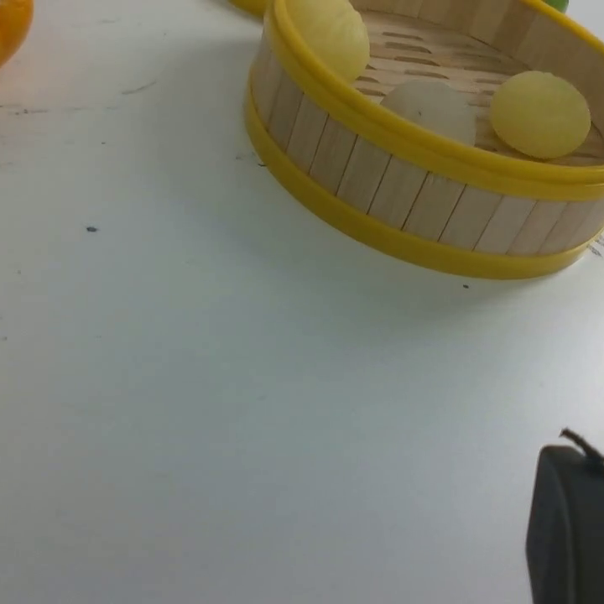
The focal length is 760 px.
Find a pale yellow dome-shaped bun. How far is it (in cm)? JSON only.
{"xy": [541, 118], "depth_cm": 40.7}
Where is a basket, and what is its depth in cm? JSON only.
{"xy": [474, 210], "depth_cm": 35.3}
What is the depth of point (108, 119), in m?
0.386
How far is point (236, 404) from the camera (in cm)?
28.8
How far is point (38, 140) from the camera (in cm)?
36.0
